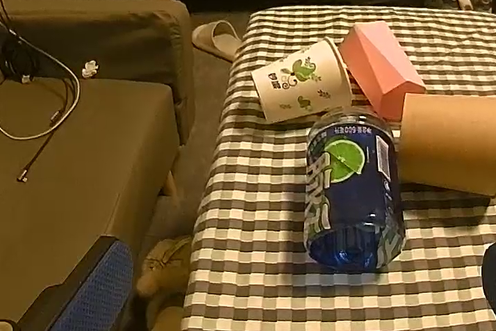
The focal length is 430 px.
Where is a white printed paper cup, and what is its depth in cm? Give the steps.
Pixel: (301, 89)
Edges: (256, 94), (346, 70)
Span in the image = √((346 − 256)² + (94 − 70)²) = 93 px
Physical span ≈ 8.2 cm
Depth = focal length × physical span / span in the image = 430 × 8.2 / 93 = 37.9 cm
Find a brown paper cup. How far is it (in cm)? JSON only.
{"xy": [453, 142], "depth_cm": 30.4}
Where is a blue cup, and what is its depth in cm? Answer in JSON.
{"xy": [353, 192], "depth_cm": 27.3}
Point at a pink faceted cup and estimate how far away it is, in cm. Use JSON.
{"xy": [383, 68], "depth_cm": 39.7}
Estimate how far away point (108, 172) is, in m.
0.64
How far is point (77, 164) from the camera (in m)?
0.64
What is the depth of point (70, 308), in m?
0.07
